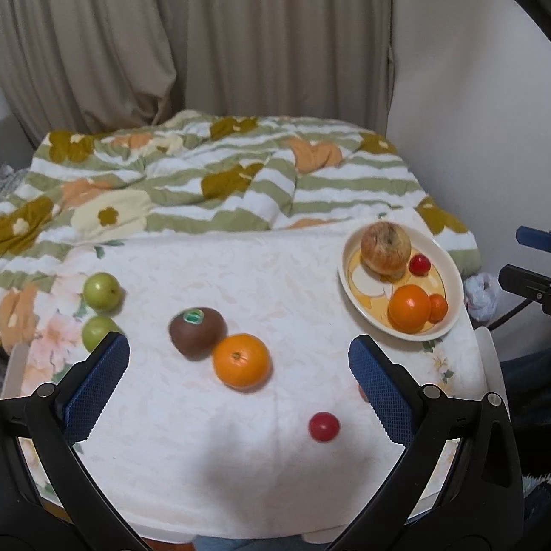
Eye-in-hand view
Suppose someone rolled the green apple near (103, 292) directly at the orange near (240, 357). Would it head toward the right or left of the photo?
Right

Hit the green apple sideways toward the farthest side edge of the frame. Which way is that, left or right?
Right

